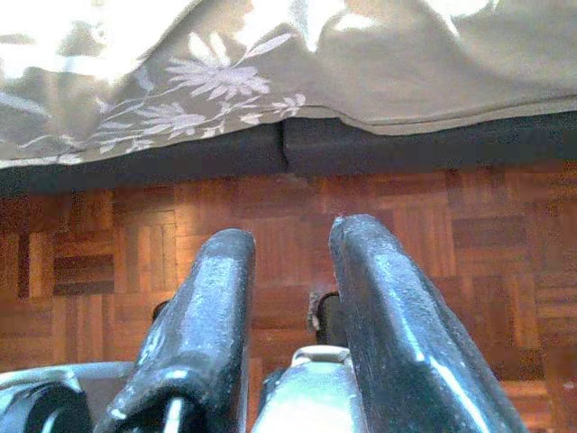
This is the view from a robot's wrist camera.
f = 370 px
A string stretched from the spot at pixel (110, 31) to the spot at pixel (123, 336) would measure six hundred thirty-seven millimetres.
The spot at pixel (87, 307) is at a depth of seven hundred fifty-six millimetres.
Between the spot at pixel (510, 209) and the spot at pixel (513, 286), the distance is one hundred forty-five millimetres.
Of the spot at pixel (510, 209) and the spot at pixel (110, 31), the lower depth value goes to the spot at pixel (110, 31).
